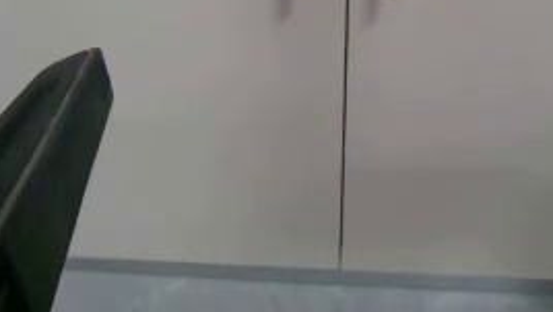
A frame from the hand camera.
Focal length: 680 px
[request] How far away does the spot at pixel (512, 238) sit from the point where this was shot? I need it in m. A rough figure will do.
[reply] Around 0.85 m.
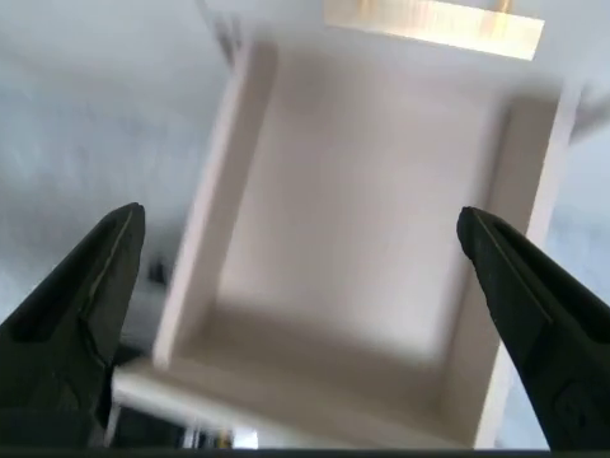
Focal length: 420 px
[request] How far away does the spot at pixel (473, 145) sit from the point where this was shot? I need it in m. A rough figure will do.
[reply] Around 0.58 m.
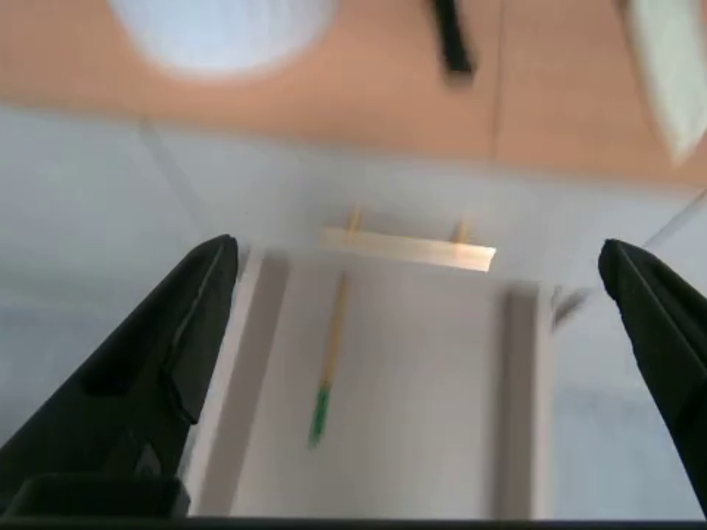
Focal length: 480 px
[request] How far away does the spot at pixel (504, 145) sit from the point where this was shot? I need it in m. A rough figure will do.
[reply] Around 0.31 m.
